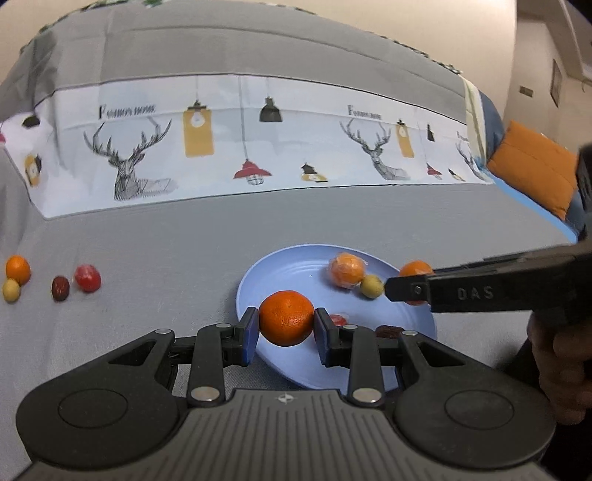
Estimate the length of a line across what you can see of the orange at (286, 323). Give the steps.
Real size ~ 3.3 cm
Edges: (286, 290), (286, 346)
Apparent size = 346 - 290 = 56 px
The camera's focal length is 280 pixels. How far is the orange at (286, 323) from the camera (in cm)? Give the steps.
Distance = focal length * real size / apparent size = 280 * 3.3 / 56 = 16.5 cm
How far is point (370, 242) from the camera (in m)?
0.41
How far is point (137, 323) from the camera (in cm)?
23.0
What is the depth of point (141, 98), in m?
0.46
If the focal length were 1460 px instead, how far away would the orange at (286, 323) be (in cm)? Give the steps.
Distance = focal length * real size / apparent size = 1460 * 3.3 / 56 = 86.0 cm
